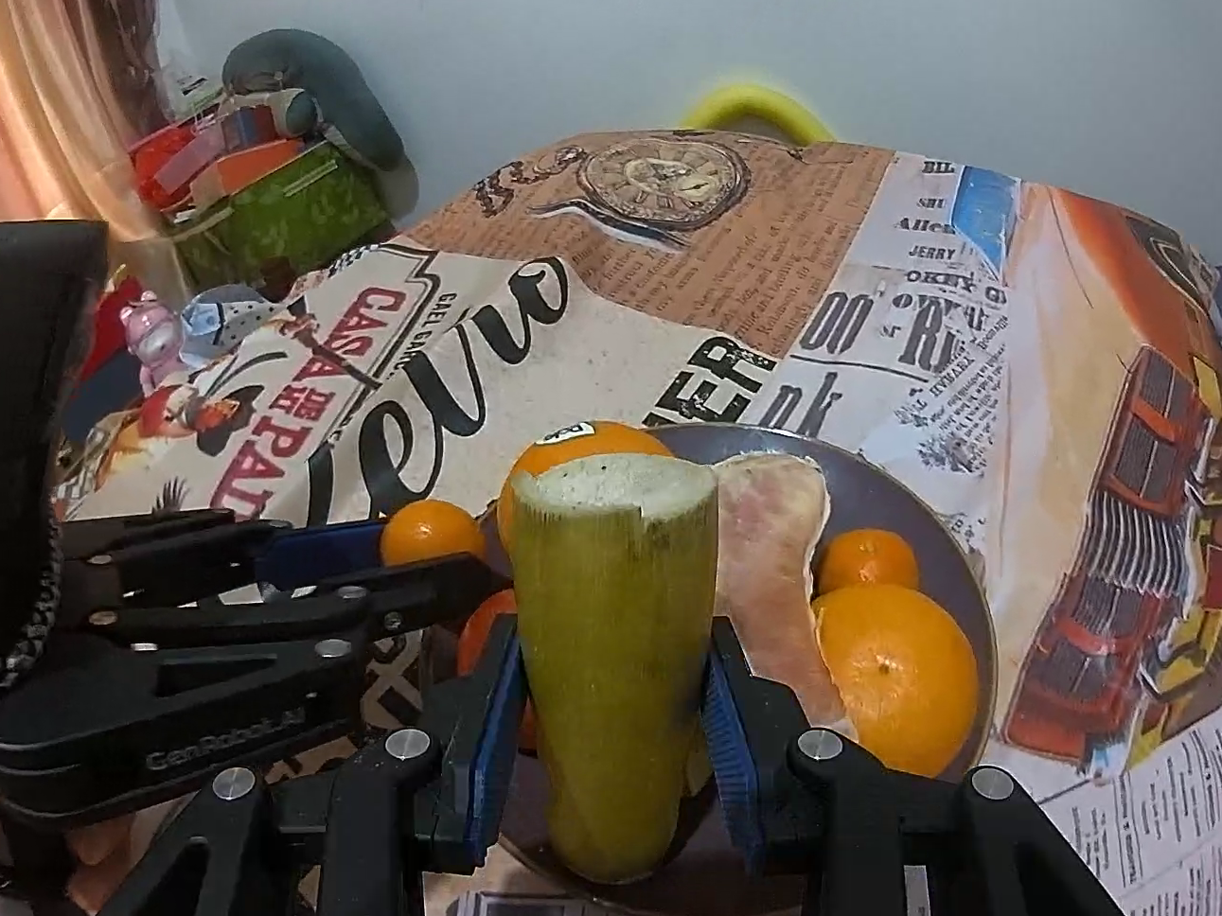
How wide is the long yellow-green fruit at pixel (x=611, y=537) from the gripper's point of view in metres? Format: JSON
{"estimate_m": 0.032}
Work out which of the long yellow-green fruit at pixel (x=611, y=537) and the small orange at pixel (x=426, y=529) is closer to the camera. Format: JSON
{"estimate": "long yellow-green fruit"}
